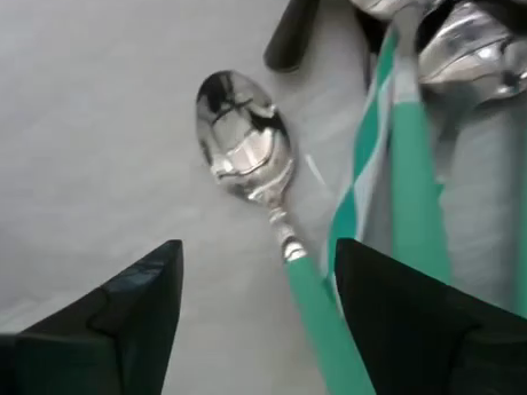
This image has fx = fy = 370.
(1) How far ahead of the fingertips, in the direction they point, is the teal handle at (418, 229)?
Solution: 1.4 centimeters
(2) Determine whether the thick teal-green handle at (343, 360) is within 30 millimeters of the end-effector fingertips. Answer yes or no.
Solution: No
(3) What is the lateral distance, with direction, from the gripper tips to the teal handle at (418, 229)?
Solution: Right 5.6 centimeters
